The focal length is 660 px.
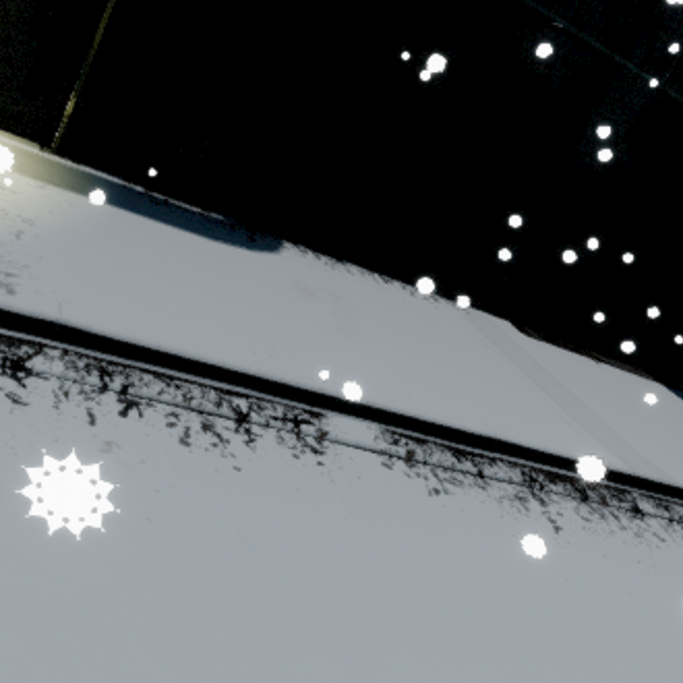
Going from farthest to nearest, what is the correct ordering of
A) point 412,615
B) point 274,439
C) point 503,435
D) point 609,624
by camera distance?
point 503,435
point 609,624
point 274,439
point 412,615

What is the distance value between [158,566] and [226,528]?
0.66 metres

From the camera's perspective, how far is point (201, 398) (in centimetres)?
570

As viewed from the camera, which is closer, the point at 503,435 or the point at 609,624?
the point at 609,624

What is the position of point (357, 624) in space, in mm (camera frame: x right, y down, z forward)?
(39, 1760, 4682)

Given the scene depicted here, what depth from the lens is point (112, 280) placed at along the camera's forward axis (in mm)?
6206

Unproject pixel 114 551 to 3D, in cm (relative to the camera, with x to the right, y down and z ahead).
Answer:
(-136, 121, 398)

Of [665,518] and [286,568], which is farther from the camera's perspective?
[665,518]

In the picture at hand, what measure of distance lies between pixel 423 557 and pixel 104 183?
6094mm

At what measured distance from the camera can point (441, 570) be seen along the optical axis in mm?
5727

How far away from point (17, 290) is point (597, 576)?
587 centimetres

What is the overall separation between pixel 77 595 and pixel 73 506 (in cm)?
272

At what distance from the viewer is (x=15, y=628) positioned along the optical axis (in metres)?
3.26

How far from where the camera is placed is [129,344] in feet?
18.0

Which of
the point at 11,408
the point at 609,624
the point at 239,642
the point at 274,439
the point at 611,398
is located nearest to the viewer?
the point at 239,642

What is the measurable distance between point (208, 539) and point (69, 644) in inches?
49.1

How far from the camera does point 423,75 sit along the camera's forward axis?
584cm

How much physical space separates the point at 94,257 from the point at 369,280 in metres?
5.51

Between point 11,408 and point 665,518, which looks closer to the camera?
point 11,408

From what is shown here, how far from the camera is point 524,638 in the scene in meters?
5.59

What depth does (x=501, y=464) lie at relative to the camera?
7956mm

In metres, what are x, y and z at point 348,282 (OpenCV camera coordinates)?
(0.04, -0.96, 10.33)

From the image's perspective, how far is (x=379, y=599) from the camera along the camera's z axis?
5.00 metres
